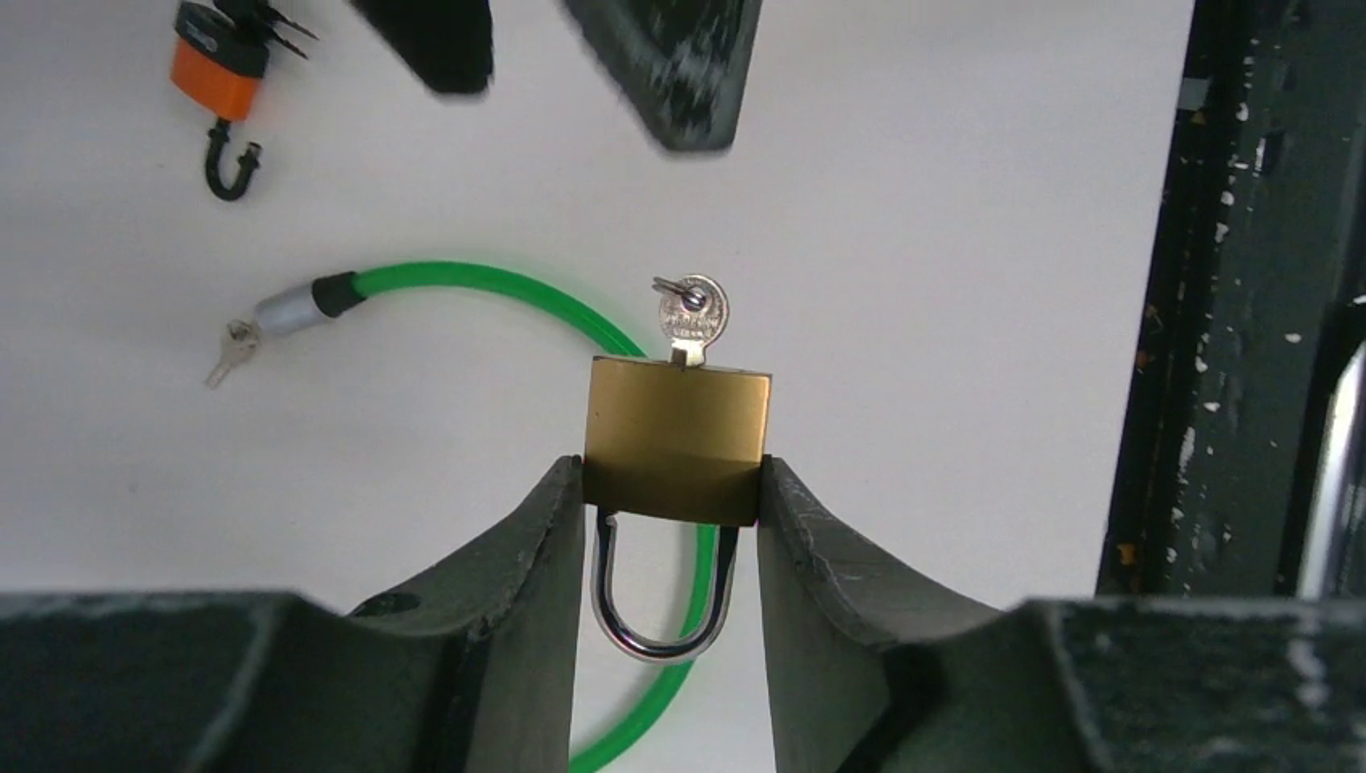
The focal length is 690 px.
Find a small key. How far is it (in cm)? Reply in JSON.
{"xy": [695, 306], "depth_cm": 13.2}
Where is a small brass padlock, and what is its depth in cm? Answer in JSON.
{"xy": [675, 411], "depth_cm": 13.7}
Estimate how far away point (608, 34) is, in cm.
8.2
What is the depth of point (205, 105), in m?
0.357
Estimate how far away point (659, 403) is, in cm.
13.8
